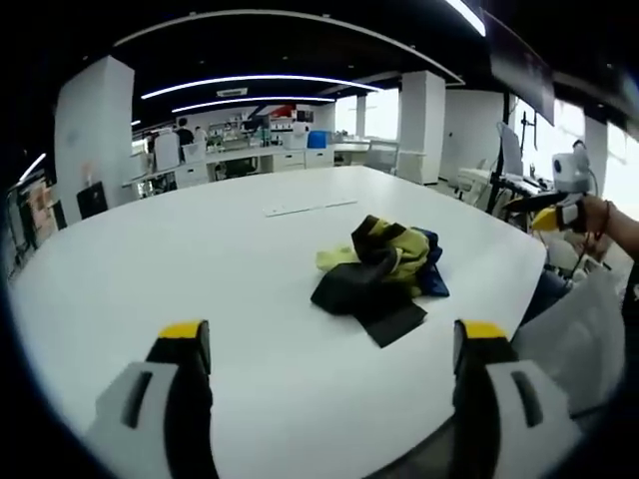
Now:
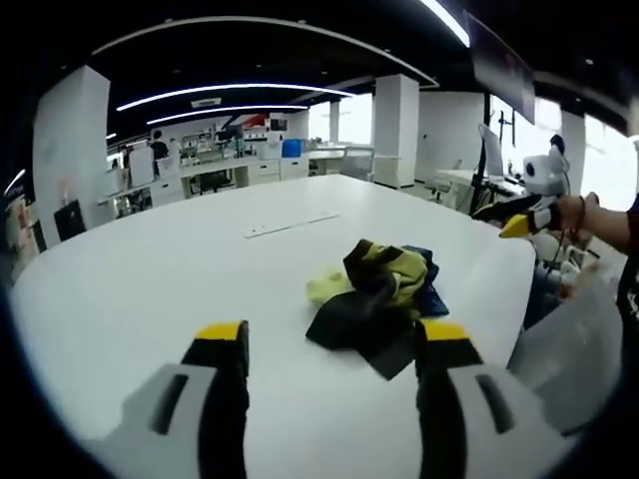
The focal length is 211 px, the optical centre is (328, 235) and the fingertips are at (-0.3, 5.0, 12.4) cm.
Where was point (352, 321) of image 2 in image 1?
[353, 289]
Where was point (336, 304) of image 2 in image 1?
[341, 272]
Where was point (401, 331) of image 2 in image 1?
[400, 306]
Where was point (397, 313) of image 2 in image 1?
[398, 288]
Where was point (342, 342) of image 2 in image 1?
[343, 310]
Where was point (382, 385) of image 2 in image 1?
[376, 352]
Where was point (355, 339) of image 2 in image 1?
[355, 308]
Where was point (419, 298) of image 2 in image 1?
[421, 277]
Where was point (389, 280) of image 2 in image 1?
[390, 254]
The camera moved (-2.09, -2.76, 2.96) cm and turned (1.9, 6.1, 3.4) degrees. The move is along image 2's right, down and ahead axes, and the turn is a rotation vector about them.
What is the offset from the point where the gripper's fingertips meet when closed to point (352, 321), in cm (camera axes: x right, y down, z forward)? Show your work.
Match in image 1: (353, 289)
Lens distortion: too large to triangulate
Depth by eye ≈ 23.2 cm
Right of the camera ≈ 2.8 cm
Down from the camera ≈ 10.0 cm
From the fingertips = (right, down, depth) − fingertips = (2.8, 10.0, 23.2) − (-0.3, 5.0, 12.4) = (3.1, 5.0, 10.8) cm
Would closing now pinch that exact spot? no
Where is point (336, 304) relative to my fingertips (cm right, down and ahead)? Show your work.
Match in image 1: (341, 272)
Lens distortion: too large to triangulate
Depth by eye ≈ 25.3 cm
Right of the camera ≈ 1.0 cm
Down from the camera ≈ 8.6 cm
From the fingertips = (right, down, depth) − fingertips = (1.0, 8.6, 25.3) − (-0.3, 5.0, 12.4) = (1.3, 3.6, 12.9) cm
Would closing now pinch that exact spot? no
